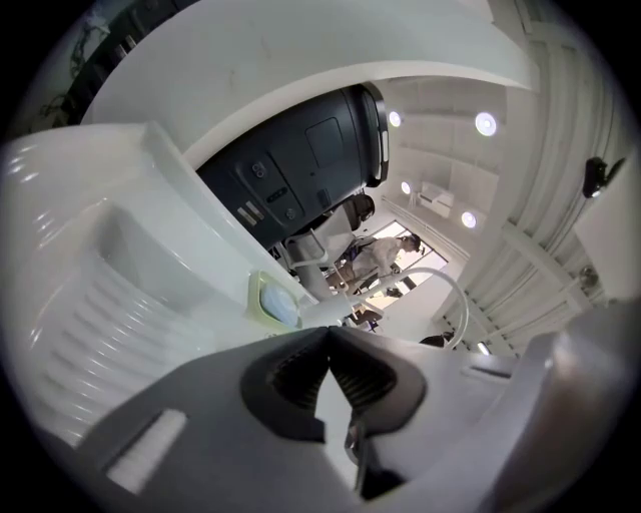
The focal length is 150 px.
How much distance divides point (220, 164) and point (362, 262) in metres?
1.284

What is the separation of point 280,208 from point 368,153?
42.8 cm

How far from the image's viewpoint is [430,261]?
4.760 meters

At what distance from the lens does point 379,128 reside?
0.420 metres

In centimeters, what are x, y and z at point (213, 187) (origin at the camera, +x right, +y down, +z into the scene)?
(-34.6, -21.8, 39.6)

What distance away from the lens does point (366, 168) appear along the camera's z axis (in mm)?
602

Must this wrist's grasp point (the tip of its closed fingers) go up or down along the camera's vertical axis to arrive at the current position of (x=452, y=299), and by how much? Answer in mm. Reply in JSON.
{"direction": "down", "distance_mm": 874}

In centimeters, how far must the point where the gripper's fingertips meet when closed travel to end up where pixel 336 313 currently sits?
20.5

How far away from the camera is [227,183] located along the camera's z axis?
0.411 metres

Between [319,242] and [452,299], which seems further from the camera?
[452,299]

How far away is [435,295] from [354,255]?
162.96 inches

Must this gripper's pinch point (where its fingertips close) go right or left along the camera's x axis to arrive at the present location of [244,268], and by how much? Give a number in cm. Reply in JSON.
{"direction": "left", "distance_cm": 12.6}

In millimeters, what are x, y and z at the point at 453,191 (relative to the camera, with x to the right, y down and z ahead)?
(4258, -2104, 3808)

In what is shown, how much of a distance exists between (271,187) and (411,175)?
21.849 feet

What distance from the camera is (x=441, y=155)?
11.504 feet

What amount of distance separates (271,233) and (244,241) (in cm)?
45.1

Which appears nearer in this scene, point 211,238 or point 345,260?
point 211,238

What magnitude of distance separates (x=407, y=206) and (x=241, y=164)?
6737mm

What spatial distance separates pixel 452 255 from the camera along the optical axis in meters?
4.349

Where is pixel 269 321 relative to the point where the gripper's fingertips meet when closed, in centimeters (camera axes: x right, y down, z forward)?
(-8.6, 4.3, 9.8)

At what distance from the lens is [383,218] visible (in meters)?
6.247

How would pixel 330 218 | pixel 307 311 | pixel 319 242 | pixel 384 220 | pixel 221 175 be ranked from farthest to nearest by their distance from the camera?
pixel 384 220 → pixel 330 218 → pixel 319 242 → pixel 221 175 → pixel 307 311

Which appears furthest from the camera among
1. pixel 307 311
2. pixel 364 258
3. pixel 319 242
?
pixel 364 258

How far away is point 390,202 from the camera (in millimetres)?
6137

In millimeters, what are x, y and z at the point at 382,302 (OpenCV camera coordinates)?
(1859, 1440, 4446)

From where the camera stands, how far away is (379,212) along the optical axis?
6.479m
